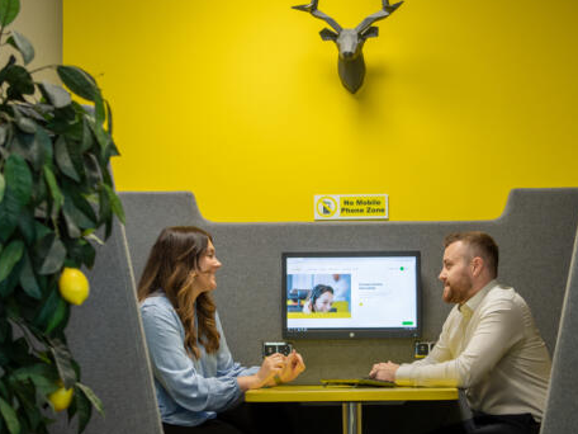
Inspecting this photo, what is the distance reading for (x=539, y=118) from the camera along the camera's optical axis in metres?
3.75

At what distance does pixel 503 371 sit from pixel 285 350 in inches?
31.0

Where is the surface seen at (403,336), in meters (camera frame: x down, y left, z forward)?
(0.44, -0.42, 3.25)

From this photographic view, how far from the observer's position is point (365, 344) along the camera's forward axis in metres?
3.29

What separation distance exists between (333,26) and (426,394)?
6.24 ft

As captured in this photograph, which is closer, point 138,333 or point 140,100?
point 138,333

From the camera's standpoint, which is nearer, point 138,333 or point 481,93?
point 138,333

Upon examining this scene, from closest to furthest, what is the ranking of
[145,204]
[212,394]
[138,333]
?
[138,333] < [212,394] < [145,204]

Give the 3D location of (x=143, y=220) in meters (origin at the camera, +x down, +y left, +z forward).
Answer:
(0.01, 0.52, 3.30)

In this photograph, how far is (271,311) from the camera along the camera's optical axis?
332 cm

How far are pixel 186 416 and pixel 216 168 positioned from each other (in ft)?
4.50

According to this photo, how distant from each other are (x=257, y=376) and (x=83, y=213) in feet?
3.99

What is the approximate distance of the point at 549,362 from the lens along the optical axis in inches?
107

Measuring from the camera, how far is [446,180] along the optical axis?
3734 millimetres

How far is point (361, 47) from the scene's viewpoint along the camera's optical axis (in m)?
3.72

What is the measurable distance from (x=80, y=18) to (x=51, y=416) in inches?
91.8

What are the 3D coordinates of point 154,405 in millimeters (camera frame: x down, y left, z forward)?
(425, 304, 2036)

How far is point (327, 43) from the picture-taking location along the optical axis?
386 centimetres

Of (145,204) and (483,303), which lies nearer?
(483,303)

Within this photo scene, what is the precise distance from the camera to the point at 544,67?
3.77 m

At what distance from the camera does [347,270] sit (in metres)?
3.30

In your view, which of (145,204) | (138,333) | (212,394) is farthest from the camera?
(145,204)

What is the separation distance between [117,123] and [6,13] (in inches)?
89.8
